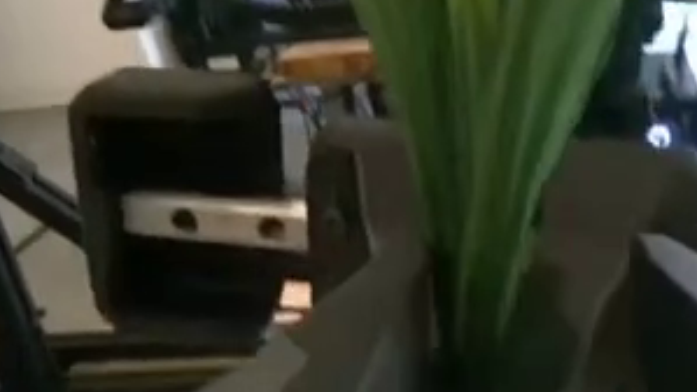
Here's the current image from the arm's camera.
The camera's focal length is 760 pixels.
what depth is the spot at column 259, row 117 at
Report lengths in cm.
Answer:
16.9 cm.
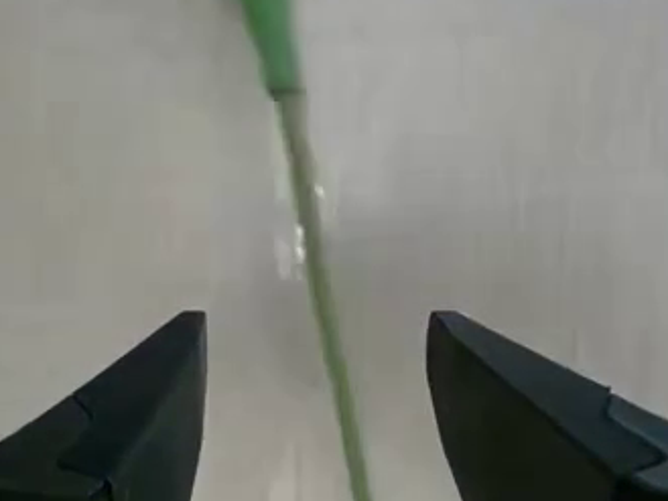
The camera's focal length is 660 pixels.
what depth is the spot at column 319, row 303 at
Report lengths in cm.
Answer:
20.1 cm.
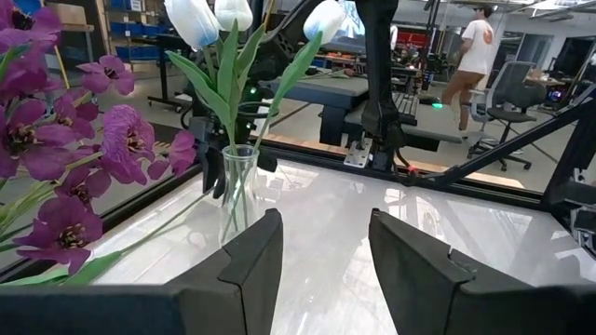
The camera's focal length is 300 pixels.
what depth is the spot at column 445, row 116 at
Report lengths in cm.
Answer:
111.6 cm.
